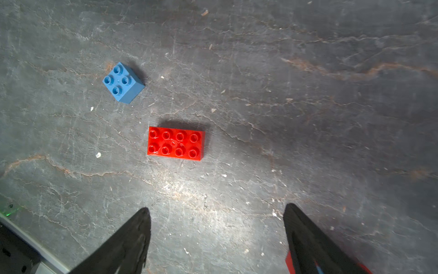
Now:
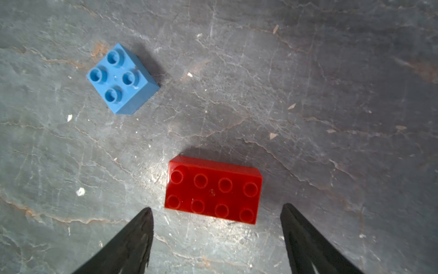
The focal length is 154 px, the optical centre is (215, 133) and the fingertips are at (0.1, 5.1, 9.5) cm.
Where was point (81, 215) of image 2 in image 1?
[98, 170]
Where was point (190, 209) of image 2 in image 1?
[161, 153]
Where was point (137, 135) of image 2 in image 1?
[132, 116]
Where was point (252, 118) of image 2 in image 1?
[200, 100]
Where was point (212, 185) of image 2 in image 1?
[172, 137]
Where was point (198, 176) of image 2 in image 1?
[164, 133]
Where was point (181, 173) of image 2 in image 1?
[155, 132]
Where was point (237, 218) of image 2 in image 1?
[187, 156]
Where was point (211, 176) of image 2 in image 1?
[171, 132]
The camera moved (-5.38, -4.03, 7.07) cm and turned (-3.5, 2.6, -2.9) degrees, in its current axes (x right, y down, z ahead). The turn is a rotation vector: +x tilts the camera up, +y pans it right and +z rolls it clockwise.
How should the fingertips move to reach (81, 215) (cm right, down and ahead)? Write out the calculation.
Same point in image 1: (98, 170)
Lens distortion: small
With the camera's turn undone = (98, 170) rotated by (3.5, -2.6, 2.9) degrees = (87, 155)
Shift in y = 155 - 215 = -60 px
Pixels from centre = 155 - 133 = 22 px
Depth = (focal length · move down - pixels from centre · move ahead) / shift = (154 · (-4.03) - 22 · 7.07) / (-60) = (-620.62 - 155.54) / (-60) = -776.16 / (-60) = 12.9 cm
Right of the camera ≈ -11.3 cm
Down from the camera ≈ 6.5 cm
Offset = (right, down, depth) - fingertips = (-11.3, 6.5, 12.9) - (0.1, 5.1, 9.5) = (-11.4, 1.4, 3.4) cm
Is that point where the fingertips would close? no
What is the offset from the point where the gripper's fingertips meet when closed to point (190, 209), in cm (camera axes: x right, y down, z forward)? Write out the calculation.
Same point in image 1: (161, 153)
Lens distortion: small
With the camera's turn undone = (161, 153) rotated by (3.5, -2.6, 2.9) degrees = (153, 141)
Shift in y = 141 - 209 = -68 px
Pixels from centre = 141 - 133 = 8 px
Depth = (focal length · move down - pixels from centre · move ahead) / shift = (154 · (-4.03) - 8 · 7.07) / (-68) = (-620.62 - 56.56) / (-68) = -677.18 / (-68) = 10.0 cm
Right of the camera ≈ -1.6 cm
Down from the camera ≈ 4.6 cm
Offset = (right, down, depth) - fingertips = (-1.6, 4.6, 10.0) - (0.1, 5.1, 9.5) = (-1.7, -0.5, 0.5) cm
Is that point where the fingertips would close? maybe
